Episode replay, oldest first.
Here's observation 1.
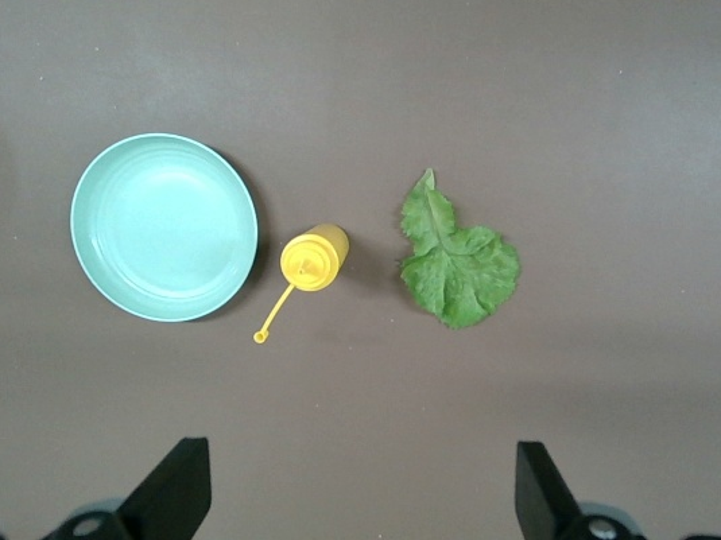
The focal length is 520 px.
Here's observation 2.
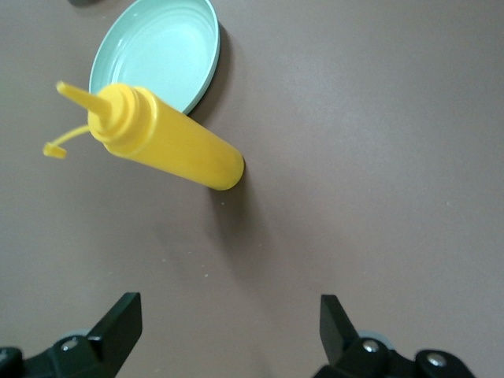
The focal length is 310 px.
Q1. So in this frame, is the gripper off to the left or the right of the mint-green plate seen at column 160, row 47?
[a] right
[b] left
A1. a

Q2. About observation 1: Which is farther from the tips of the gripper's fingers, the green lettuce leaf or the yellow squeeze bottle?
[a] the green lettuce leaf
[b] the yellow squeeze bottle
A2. a

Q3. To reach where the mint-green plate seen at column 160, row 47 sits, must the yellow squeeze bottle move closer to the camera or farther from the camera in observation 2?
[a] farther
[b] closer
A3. a

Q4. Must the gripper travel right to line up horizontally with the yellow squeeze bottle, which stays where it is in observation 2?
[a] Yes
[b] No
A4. b

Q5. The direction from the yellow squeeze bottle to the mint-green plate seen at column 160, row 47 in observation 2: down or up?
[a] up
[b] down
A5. a

